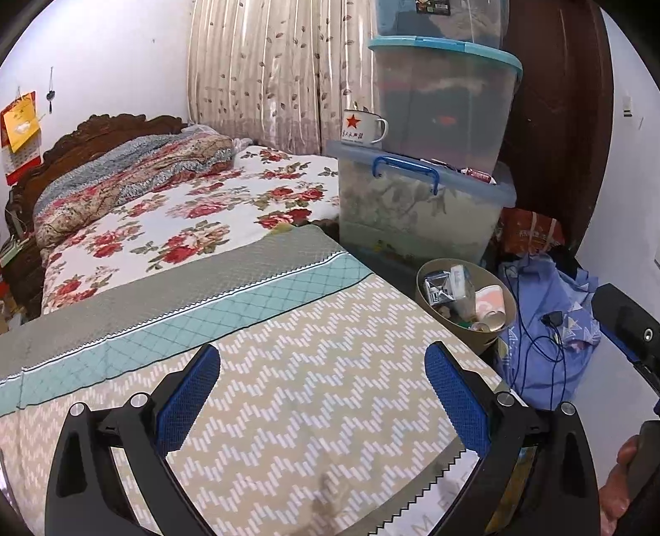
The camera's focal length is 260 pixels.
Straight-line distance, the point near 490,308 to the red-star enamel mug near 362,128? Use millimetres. Just about 484 millimeters.
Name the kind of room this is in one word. Bedroom
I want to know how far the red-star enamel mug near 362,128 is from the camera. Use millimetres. Close to 543 millimeters.
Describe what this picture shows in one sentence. A gripper reaches over a patterned cover in a room with a floral-covered bed, stacked plastic storage boxes, a mug and a round bin full of rubbish.
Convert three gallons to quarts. 12 quarts
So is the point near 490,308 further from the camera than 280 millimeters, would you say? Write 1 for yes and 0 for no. 1
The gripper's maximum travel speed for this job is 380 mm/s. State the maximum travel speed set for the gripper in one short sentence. The maximum travel speed is 380 mm/s.
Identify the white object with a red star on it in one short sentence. It is a mug.
